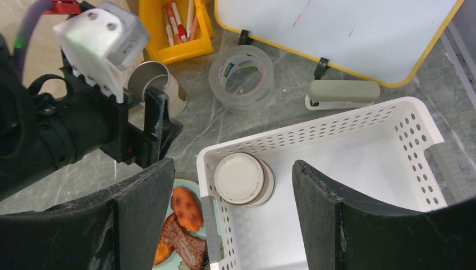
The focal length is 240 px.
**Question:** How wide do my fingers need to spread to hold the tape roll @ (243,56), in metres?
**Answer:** 0.106 m.

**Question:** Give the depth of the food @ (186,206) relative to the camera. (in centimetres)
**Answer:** 37.4 cm.

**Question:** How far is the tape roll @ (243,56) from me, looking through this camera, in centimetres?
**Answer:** 42.1 cm.

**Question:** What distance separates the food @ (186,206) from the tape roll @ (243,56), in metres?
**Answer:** 0.265 m.

